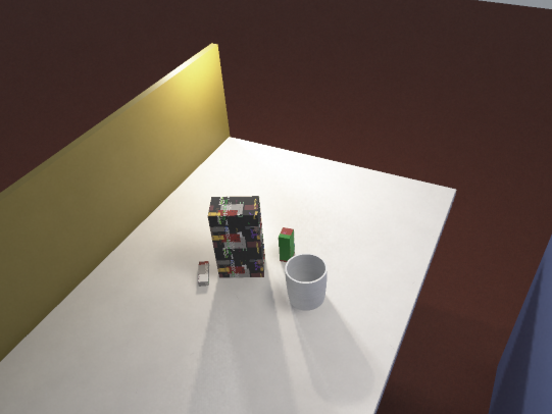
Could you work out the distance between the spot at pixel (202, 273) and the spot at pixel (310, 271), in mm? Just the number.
255
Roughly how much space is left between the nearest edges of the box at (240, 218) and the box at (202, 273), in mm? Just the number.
24
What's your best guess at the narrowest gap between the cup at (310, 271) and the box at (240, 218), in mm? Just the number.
73
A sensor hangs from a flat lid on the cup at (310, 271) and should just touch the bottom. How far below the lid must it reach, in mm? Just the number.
90
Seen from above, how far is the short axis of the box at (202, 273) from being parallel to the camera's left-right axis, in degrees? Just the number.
2
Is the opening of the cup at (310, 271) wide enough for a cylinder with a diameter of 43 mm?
Yes.
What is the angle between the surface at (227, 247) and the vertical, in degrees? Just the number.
0
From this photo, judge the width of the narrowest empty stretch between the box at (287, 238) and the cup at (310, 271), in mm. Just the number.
69
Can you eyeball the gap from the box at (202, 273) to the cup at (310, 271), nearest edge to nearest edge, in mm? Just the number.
187
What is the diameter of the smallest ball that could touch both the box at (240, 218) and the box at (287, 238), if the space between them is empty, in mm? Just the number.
36
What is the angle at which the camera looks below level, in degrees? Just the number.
39
